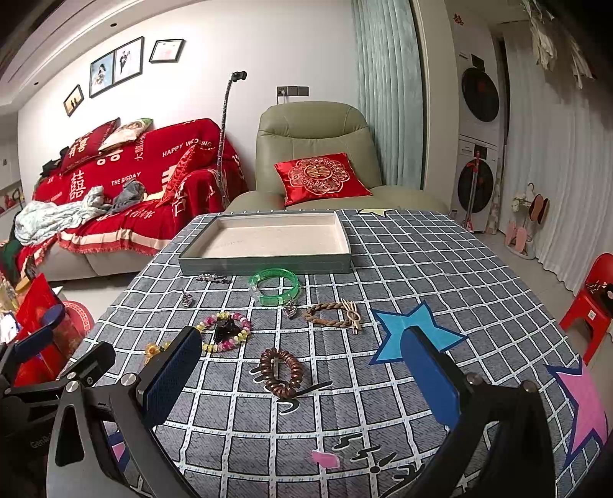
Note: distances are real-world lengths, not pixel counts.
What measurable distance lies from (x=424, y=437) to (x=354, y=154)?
1.451 meters

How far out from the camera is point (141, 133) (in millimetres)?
1344

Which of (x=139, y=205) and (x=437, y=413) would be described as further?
(x=139, y=205)

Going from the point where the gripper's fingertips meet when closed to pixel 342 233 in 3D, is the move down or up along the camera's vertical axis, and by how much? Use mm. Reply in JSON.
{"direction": "up", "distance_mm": 91}

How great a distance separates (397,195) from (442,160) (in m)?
0.537

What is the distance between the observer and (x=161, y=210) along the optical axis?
3.474 ft

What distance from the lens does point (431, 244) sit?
1.481 feet

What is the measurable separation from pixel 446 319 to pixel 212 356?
298mm

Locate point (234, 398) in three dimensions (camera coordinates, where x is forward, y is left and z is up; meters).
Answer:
(0.192, 0.063, -0.131)

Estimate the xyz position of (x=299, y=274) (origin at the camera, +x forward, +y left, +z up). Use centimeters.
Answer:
(37.3, 0.1, -2.1)

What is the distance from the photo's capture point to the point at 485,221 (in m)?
1.746

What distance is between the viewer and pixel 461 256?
0.399 metres

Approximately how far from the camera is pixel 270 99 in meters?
1.552

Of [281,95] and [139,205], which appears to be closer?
[139,205]

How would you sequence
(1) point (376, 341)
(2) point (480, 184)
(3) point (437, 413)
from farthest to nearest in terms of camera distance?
(2) point (480, 184) → (1) point (376, 341) → (3) point (437, 413)

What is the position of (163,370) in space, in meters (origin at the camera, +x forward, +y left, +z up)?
(0.070, 0.051, -0.040)

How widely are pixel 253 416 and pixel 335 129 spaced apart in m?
1.524

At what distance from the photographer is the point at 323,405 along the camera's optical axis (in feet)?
0.608

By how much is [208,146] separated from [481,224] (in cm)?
245.9

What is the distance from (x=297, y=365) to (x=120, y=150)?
205.2 cm

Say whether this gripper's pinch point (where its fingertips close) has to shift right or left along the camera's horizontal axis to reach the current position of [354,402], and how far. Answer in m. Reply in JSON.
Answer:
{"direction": "right", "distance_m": 0.049}

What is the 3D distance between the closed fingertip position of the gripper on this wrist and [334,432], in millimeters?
118

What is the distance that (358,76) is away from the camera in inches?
57.49

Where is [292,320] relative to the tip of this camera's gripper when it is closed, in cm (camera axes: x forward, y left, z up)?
(15.9, 1.1, -3.6)

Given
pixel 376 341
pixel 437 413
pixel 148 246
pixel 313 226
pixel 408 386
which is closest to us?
pixel 437 413

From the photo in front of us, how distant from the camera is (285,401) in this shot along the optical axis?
7.52 inches

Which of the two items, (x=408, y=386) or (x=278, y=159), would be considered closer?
(x=408, y=386)
